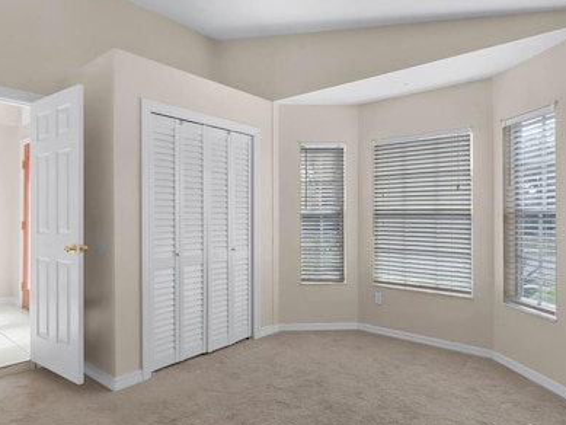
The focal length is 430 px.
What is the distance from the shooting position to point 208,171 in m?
3.69

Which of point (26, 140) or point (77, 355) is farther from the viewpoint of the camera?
point (26, 140)

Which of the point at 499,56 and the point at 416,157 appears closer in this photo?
the point at 499,56

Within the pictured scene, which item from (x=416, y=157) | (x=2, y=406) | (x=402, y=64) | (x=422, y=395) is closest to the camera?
(x=2, y=406)

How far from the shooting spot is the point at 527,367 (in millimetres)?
3640

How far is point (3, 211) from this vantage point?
17.3 feet

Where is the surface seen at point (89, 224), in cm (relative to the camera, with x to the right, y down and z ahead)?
(-150, 10, 314)

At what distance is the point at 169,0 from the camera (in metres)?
3.69

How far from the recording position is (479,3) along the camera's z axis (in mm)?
3278

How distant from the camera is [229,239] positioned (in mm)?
3948

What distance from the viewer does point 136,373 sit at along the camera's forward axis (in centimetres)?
306

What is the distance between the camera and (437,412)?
9.53ft

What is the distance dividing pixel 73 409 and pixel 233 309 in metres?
1.68

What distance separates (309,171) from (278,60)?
120 centimetres

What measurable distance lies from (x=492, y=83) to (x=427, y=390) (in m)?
2.65

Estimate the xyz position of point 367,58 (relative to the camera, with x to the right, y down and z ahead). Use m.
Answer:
(0.73, -1.37, 3.94)

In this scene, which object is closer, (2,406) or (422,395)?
(2,406)

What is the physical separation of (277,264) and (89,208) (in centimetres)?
208

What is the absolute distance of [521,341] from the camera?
3707 millimetres

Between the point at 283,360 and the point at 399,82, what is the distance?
105 inches

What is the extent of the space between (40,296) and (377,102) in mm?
3683

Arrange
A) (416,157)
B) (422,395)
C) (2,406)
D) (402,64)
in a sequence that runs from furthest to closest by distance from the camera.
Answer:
(416,157) → (402,64) → (422,395) → (2,406)

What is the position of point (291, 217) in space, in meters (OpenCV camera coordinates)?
(0.07, 0.05, 4.62)
